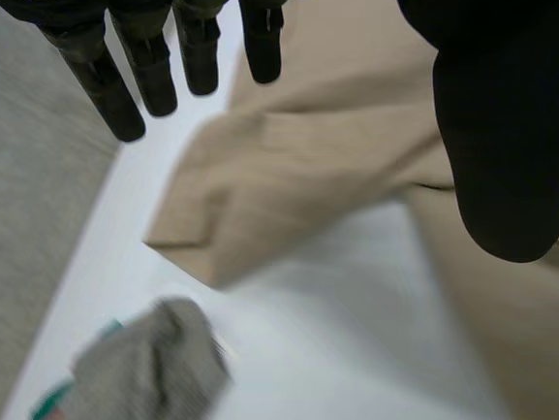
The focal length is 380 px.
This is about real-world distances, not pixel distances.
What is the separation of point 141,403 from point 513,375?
237mm

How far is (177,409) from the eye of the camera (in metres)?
0.261

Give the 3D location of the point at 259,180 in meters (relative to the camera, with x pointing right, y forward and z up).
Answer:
(-0.018, 0.339, 0.026)

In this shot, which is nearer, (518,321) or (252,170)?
(518,321)

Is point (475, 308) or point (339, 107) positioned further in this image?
point (339, 107)

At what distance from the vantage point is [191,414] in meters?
0.260

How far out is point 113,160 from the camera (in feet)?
2.157

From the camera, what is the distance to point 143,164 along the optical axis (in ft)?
1.824

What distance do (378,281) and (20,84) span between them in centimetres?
59.5

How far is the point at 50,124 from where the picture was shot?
0.587m

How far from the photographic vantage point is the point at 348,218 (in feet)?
0.888

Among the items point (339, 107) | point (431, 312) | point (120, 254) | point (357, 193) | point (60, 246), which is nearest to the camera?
point (431, 312)

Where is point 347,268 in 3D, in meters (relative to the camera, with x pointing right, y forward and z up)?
(0.045, 0.254, -0.039)

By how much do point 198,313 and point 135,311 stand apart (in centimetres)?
12.3

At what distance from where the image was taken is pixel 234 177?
1.208 ft

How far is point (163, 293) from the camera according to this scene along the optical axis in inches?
15.06

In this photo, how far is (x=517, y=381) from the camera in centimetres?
17.0

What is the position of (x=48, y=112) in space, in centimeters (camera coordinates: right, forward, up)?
(-35.8, 58.5, 15.2)

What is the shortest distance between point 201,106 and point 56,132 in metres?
0.262

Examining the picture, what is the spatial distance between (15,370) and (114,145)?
38.8 centimetres

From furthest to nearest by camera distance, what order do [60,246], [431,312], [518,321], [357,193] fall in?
[60,246]
[357,193]
[431,312]
[518,321]

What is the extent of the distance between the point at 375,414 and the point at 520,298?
96 millimetres

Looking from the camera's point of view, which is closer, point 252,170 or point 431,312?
point 431,312
